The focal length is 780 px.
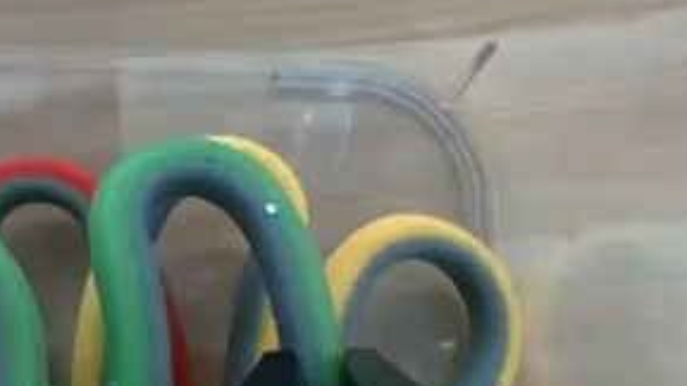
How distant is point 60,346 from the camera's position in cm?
12.6

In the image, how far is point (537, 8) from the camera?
160 mm

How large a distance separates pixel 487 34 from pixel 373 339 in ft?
0.21

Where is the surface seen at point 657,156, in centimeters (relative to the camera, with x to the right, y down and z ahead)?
(5.9, -0.7, 15.5)

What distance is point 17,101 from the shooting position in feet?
0.46

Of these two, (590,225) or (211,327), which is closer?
(211,327)

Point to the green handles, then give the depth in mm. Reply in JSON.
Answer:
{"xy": [280, 251], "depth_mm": 102}

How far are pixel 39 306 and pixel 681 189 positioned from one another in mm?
120

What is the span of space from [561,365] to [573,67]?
5.8 centimetres

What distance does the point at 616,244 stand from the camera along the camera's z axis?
0.488 ft

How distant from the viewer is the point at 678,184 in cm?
15.4

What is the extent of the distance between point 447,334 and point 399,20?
61 millimetres

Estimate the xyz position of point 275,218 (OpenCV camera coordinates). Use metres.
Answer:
(-0.009, 0.003, 0.103)

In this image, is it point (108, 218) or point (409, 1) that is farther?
point (409, 1)

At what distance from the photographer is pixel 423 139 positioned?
0.15 m

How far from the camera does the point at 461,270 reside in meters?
0.12

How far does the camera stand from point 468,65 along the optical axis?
0.505 ft

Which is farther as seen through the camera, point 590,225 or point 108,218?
point 590,225
